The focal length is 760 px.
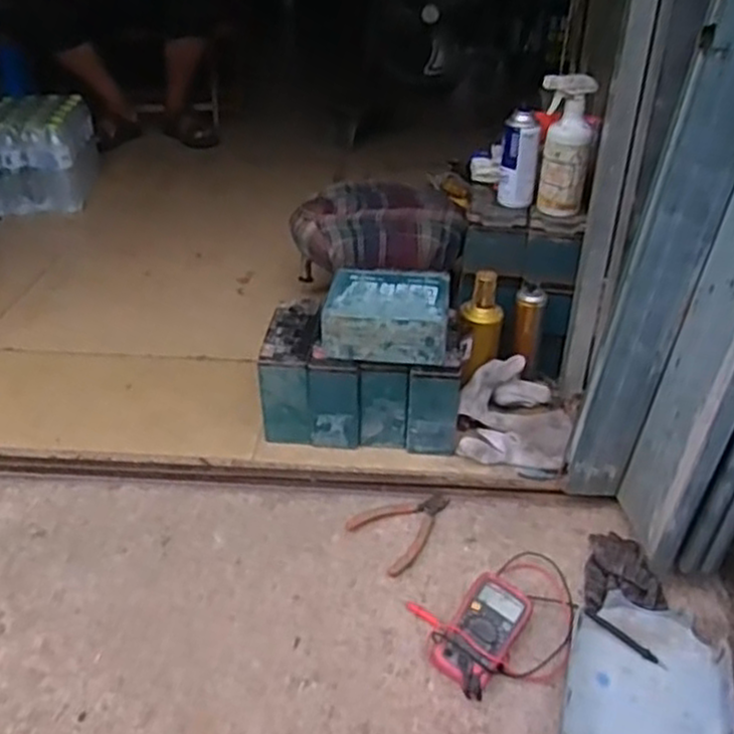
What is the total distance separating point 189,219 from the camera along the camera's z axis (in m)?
2.03

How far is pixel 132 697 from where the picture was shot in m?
0.90

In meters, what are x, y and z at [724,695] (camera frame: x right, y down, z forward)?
(0.400, 0.368, 0.847)

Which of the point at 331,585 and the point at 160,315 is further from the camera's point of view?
the point at 160,315

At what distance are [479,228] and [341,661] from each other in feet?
2.31

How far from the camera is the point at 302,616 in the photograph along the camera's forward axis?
97.1 centimetres

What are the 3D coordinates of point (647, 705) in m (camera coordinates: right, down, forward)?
(0.324, 0.391, 0.874)

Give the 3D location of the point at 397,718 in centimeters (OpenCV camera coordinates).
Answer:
(3.5, 40.6, 87.4)

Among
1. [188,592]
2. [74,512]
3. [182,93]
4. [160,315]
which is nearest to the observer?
[188,592]

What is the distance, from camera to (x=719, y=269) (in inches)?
33.68

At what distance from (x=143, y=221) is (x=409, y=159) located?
928 mm

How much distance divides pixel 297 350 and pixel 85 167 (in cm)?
133.6

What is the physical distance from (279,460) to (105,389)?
1.208ft

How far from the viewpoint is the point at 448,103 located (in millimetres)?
2713

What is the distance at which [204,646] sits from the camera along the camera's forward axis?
0.94 m

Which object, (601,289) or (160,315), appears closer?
(601,289)

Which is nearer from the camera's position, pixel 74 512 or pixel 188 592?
pixel 188 592

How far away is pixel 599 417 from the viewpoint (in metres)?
1.00

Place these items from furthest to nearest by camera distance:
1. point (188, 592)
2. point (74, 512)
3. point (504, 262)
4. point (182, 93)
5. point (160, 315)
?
point (182, 93) → point (160, 315) → point (504, 262) → point (74, 512) → point (188, 592)

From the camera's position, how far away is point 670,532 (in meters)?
0.93

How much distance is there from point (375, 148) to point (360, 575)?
1771 millimetres

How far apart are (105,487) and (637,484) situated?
0.76 metres

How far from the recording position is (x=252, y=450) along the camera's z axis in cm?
119.3
